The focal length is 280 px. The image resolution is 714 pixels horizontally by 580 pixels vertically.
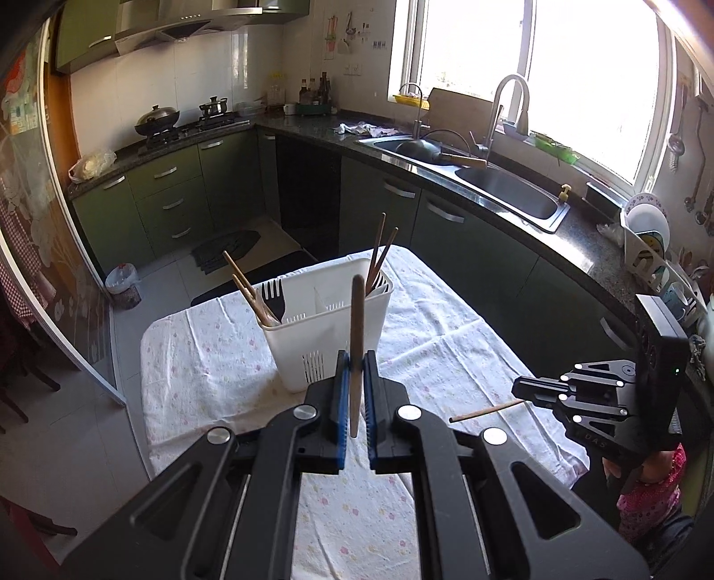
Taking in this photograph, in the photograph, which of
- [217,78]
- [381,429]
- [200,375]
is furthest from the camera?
[217,78]

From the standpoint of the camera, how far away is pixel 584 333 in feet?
1.754

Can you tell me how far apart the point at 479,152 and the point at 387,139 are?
40.2cm

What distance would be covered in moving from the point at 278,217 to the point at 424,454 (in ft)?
6.155

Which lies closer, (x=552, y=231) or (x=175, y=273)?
(x=552, y=231)

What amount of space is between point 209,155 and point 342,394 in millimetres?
1796

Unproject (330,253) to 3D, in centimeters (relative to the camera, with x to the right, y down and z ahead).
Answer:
(-12.5, -20.5, 144.2)

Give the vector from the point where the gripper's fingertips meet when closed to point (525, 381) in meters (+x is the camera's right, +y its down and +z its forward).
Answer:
(0.152, 0.044, 0.070)

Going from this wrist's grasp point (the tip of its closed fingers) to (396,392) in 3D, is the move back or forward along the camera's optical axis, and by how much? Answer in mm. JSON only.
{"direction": "back", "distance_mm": 37}

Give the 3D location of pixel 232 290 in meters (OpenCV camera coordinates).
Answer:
(-0.703, -0.013, 1.479)

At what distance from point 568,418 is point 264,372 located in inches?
14.85

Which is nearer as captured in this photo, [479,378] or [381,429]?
[381,429]

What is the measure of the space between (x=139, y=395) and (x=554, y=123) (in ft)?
7.539

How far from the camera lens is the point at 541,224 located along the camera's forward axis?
0.611m

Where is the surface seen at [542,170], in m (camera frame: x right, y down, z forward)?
(0.796, -0.517, 0.881)

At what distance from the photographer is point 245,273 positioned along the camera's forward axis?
1582 mm

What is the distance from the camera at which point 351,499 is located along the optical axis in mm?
260

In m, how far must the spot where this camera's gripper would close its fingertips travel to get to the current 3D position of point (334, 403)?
0.045

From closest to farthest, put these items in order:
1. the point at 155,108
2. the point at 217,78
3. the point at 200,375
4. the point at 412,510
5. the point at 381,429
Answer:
the point at 381,429, the point at 412,510, the point at 200,375, the point at 155,108, the point at 217,78

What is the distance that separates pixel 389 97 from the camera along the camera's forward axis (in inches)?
51.19

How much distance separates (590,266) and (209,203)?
197.4 centimetres

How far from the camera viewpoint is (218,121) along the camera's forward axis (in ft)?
4.751

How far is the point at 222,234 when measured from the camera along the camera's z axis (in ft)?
6.071

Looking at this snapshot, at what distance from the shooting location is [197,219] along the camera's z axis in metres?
1.588

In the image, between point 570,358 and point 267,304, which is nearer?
point 267,304

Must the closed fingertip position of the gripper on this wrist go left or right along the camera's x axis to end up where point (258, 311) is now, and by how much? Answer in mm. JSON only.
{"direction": "left", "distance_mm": 87}

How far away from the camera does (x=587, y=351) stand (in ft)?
1.759
